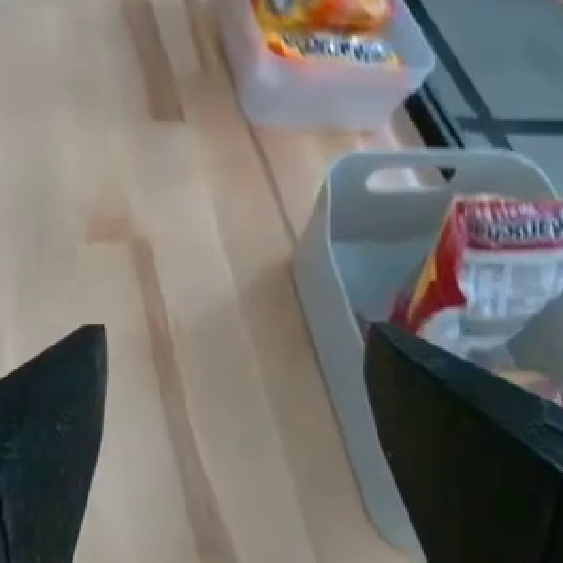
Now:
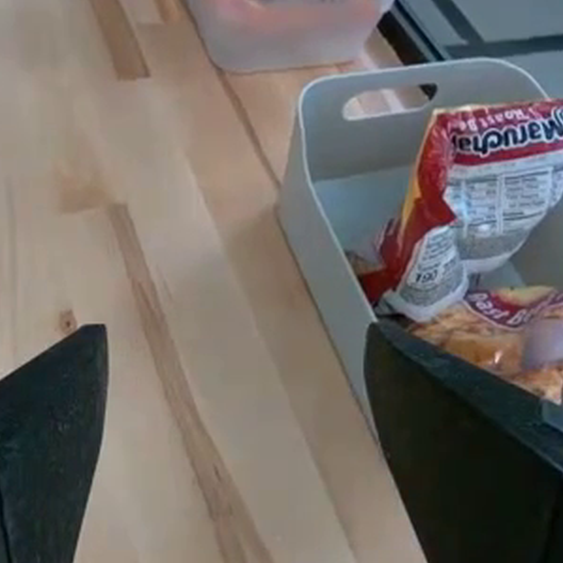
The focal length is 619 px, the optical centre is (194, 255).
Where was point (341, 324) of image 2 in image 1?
[342, 383]
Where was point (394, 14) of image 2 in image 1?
[419, 93]
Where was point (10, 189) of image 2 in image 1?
[42, 212]
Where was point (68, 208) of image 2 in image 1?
[95, 238]
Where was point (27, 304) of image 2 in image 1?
[46, 325]
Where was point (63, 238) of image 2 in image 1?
[87, 266]
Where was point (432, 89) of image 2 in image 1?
[450, 173]
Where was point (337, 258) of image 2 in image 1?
[346, 318]
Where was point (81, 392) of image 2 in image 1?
on the gripper
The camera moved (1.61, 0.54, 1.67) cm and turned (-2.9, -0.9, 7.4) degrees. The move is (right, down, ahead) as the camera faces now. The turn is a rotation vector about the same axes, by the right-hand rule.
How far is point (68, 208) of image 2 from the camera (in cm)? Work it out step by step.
In image 1: (95, 238)
Lens distortion: small
Corrected for the turn = (95, 238) rotated by (2.9, 0.9, -7.4) degrees = (101, 219)
Shift in x = 101 - 68 = 33 px
Pixels from centre = 101 - 194 = -93 px
Depth = (focal length * move right - pixels from centre * move ahead) / shift = (619 * 1.61 - (-93) * 1.67) / 33 = (996.59 - (-155.31)) / 33 = 1151.9 / 33 = 34.9 cm
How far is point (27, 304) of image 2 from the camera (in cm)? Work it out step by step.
In image 1: (46, 325)
Lens distortion: small
Corrected for the turn = (46, 325) rotated by (2.9, 0.9, -7.4) degrees = (65, 311)
Shift in x = 65 - 27 = 38 px
Pixels from centre = 65 - 194 = -129 px
Depth = (focal length * move right - pixels from centre * move ahead) / shift = (619 * 1.61 - (-129) * 1.67) / 38 = (996.59 - (-215.43)) / 38 = 1212.02 / 38 = 31.9 cm
